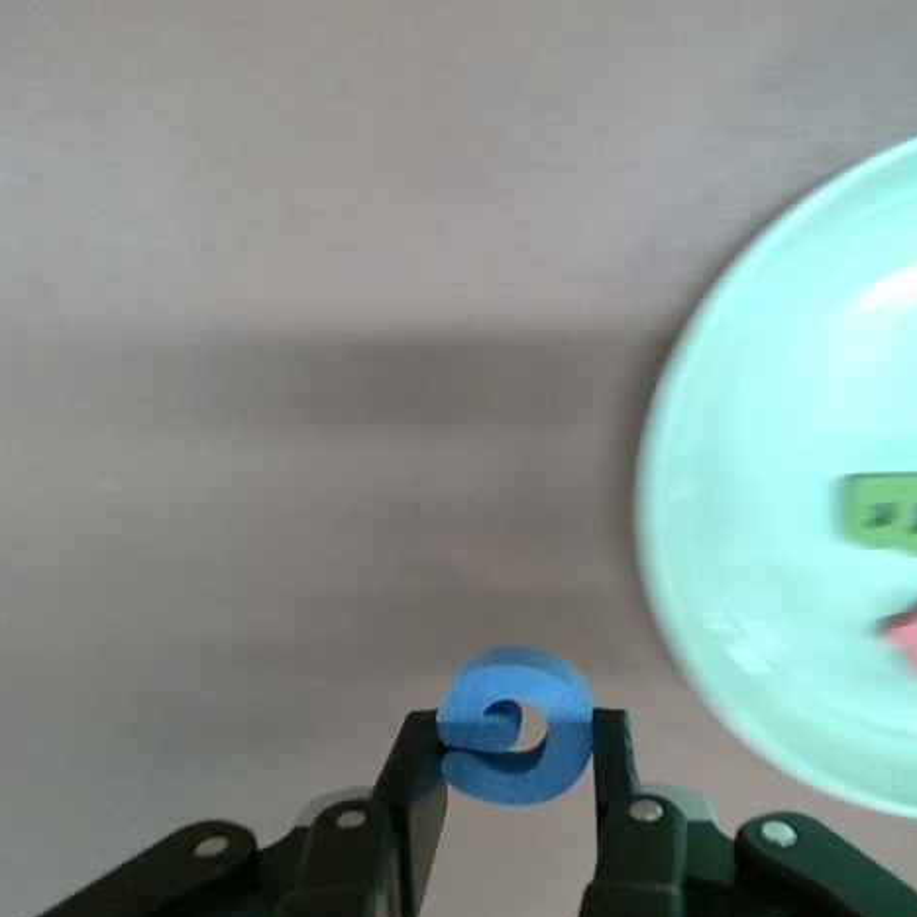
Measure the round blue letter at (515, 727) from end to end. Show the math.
Actual span ≈ 3.1 cm
Endpoints: (515, 648), (515, 806)
Span in pixels = 806 - 648 = 158 px
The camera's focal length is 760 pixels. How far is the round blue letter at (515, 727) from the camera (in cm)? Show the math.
Depth = focal length × actual span / span in pixels = 760 × 3.1 / 158 = 14.9 cm
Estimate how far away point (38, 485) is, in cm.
25.4
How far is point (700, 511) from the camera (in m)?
0.223
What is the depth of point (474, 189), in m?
0.220
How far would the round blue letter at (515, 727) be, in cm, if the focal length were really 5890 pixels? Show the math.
Depth = focal length × actual span / span in pixels = 5890 × 3.1 / 158 = 115.6 cm
